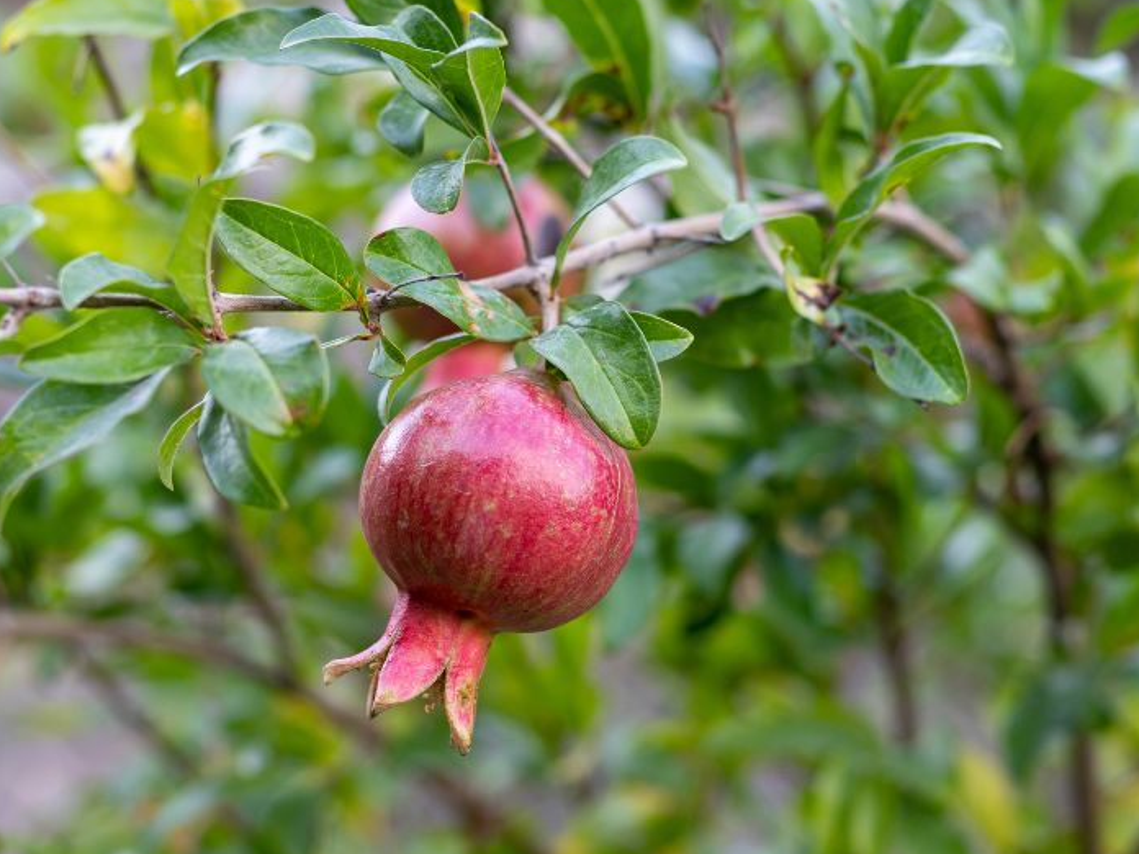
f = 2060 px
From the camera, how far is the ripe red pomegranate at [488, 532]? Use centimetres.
46.8 centimetres
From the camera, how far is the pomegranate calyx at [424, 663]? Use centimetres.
49.2 centimetres
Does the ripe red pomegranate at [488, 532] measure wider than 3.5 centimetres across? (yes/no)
yes
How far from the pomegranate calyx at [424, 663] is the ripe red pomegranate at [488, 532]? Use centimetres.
4.2 centimetres
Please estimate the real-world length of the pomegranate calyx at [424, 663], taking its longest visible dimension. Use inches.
1.5 inches
